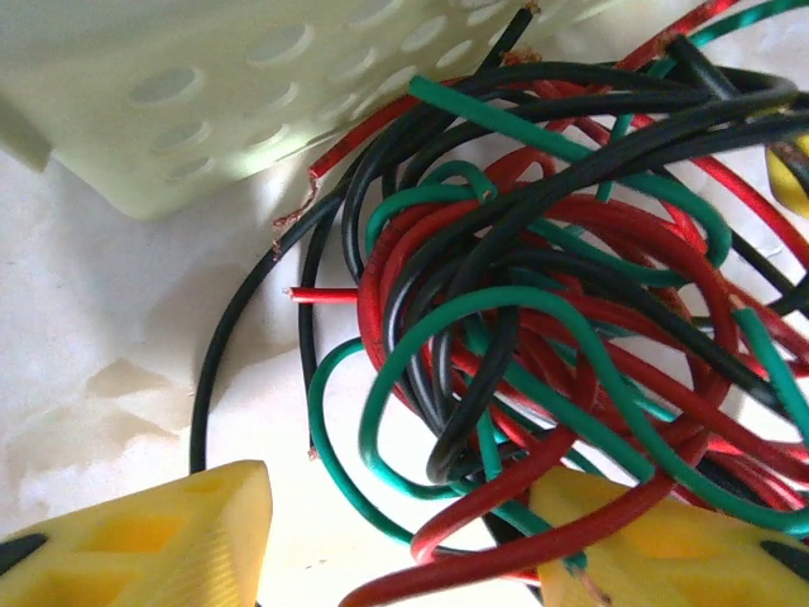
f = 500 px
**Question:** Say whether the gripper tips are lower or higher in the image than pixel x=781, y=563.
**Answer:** higher

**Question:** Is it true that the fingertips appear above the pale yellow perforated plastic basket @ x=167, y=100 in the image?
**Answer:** no

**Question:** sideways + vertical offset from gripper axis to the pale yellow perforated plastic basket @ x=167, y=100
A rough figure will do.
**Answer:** 1 inch left; 3 inches up

